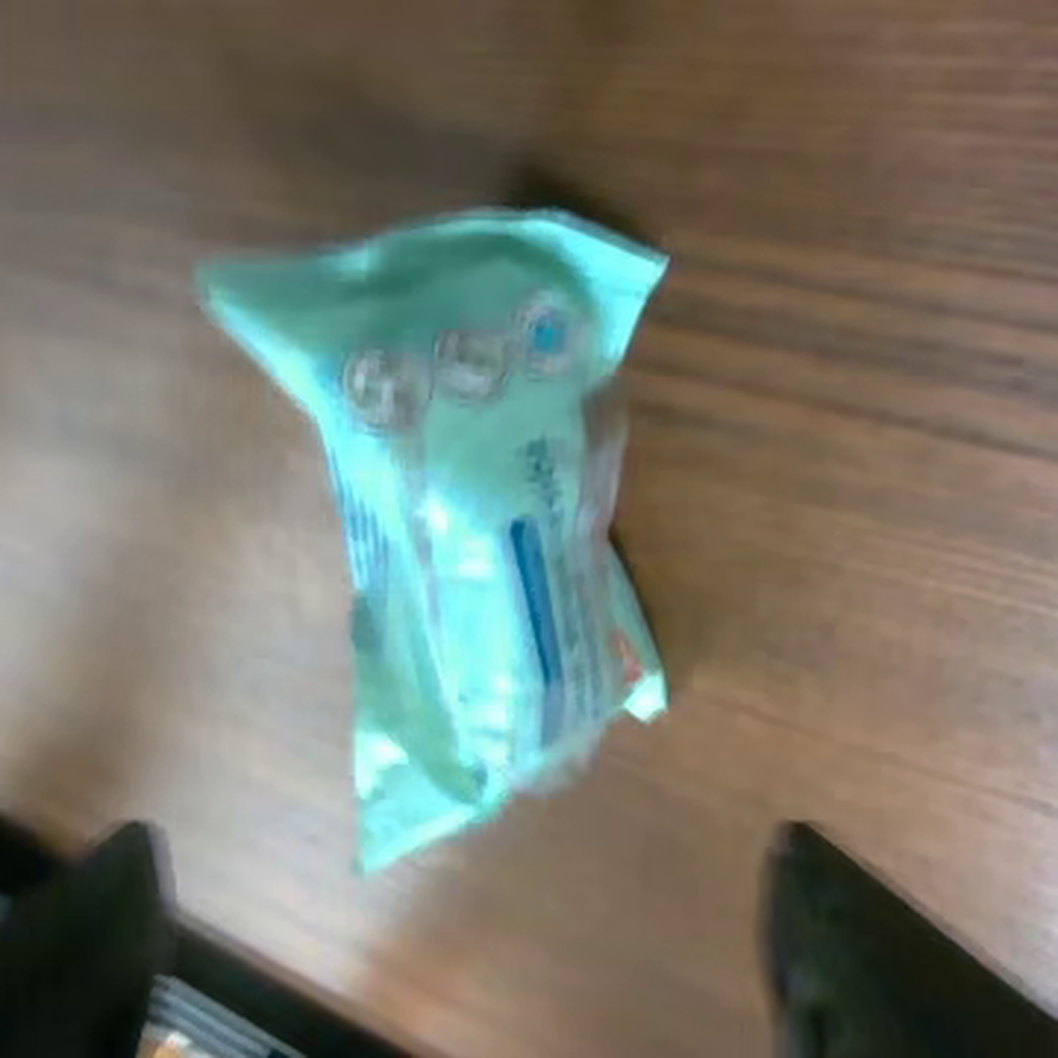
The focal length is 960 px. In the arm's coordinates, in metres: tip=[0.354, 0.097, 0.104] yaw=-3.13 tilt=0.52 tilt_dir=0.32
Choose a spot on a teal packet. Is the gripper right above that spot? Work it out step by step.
Teal packet: at (436, 333)
Spot straight below the gripper: (745, 428)
Error right in the image ≈ -0.047 m
Error up in the image ≈ 0.021 m
Image right, in the arm's axes = (cos(yaw), sin(yaw)) = (cos(-3.13), sin(-3.13)) = (-1.000, -0.012)
Image up, in the arm's axes = (-sin(yaw), cos(yaw)) = (0.012, -1.000)
Move = error right × image right + error up × image up = -0.047 × (-1.000, -0.012) + 0.021 × (0.012, -1.000) = (0.047, -0.020) m
Goal = tip + move = (0.354, 0.097) + (0.047, -0.020) = (0.401, 0.077) m
Length of the move = √(0.047² + (-0.020)²) = 0.051 m
Lined up (within 0.02 m)? 0.051 ≥ 0.02, so no
